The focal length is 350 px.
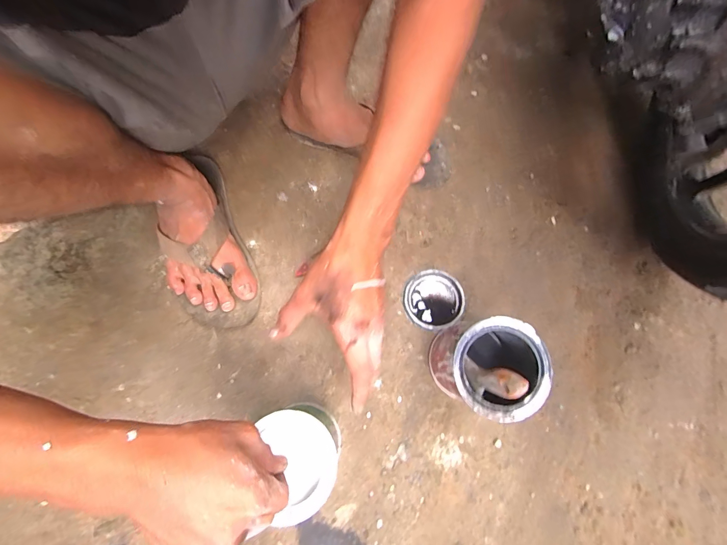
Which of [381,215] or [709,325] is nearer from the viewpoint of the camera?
[381,215]

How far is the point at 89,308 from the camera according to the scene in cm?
51.0

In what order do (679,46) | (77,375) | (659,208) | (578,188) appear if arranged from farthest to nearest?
(578,188) > (659,208) > (77,375) > (679,46)

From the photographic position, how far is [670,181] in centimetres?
51.8

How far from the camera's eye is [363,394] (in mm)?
344

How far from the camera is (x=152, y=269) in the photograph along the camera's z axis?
0.53m

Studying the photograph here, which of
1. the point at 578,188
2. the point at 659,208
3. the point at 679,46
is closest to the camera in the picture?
the point at 679,46

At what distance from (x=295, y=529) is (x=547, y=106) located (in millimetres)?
795

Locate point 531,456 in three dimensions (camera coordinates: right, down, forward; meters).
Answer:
(0.223, 0.244, 0.462)

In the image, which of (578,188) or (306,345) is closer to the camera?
(306,345)

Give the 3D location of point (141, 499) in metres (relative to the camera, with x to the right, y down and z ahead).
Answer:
(-0.149, 0.153, 0.235)

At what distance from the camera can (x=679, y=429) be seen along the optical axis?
0.47m

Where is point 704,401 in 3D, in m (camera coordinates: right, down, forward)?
(0.474, 0.179, 0.484)

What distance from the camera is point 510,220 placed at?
1.857 feet

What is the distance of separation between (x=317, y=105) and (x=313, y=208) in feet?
0.49

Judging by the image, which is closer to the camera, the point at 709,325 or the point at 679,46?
the point at 679,46

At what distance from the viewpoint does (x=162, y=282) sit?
0.52 m

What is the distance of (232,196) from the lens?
0.57m

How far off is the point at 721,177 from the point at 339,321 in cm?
53.6

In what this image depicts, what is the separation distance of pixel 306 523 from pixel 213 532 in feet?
0.79

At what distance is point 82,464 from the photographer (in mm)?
225

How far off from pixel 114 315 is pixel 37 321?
4.30 inches

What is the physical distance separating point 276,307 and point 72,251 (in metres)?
0.33
